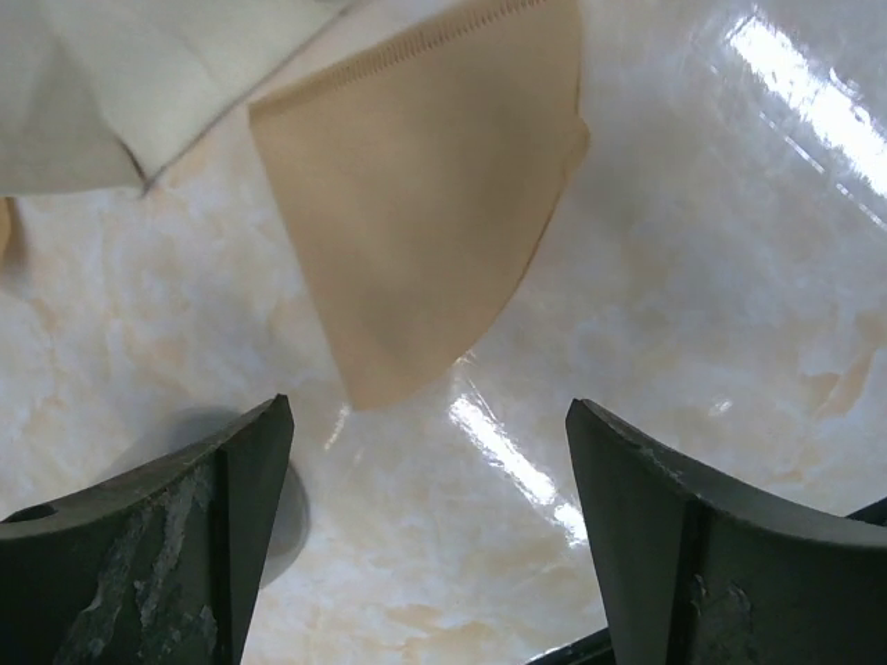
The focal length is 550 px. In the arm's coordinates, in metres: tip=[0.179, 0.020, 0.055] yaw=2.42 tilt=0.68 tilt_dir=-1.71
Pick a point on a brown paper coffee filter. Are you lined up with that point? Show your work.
Brown paper coffee filter: at (420, 160)
Going straight down, the gripper lands at: (485, 358)
Offset right in the image ≈ -0.023 m
Offset up in the image ≈ 0.065 m
Image right, in the arm's axes = (cos(yaw), sin(yaw)) = (cos(2.42), sin(2.42)) = (-0.751, 0.661)
Image up, in the arm's axes = (-sin(yaw), cos(yaw)) = (-0.661, -0.751)
Move = offset right × image right + offset up × image up = -0.023 × (-0.751, 0.661) + 0.065 × (-0.661, -0.751) = (-0.026, -0.064) m
New position = tip + move = (0.179, 0.020) + (-0.026, -0.064) = (0.153, -0.044) m
Distance to move = √((-0.026)² + (-0.064)²) = 0.069 m
Lined up (within 0.02 m)? 0.069 ≥ 0.02, so no
